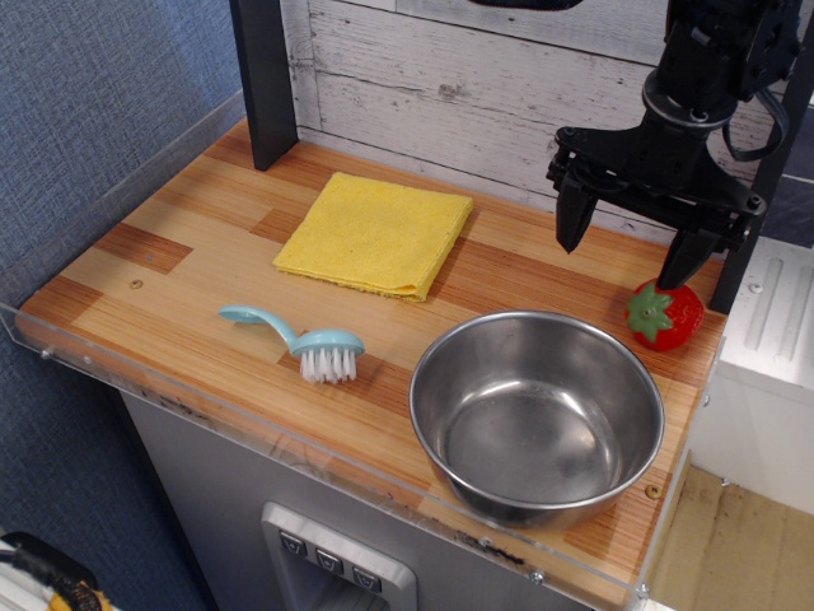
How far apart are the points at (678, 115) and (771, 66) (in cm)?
3.9
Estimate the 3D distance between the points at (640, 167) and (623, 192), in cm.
2.5
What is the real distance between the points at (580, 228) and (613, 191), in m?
0.034
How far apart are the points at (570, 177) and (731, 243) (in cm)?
8.4
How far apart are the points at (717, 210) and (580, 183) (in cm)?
6.6
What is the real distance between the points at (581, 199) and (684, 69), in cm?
8.8
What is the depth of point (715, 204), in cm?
36.0
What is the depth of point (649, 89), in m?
0.334
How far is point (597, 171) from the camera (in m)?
0.394
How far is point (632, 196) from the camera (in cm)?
38.5
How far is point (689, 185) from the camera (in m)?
0.365
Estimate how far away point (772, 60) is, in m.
0.308
